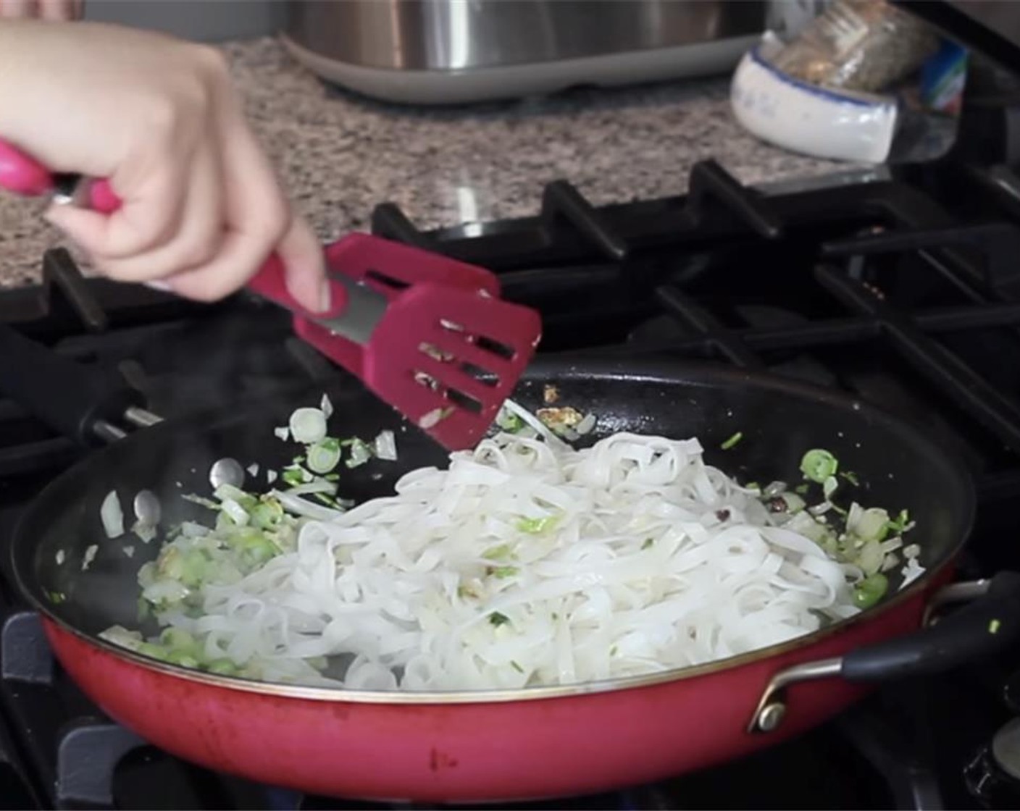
**Question:** nearer the camera? the white container or the slotted spatula head at x=440, y=357
**Answer:** the slotted spatula head

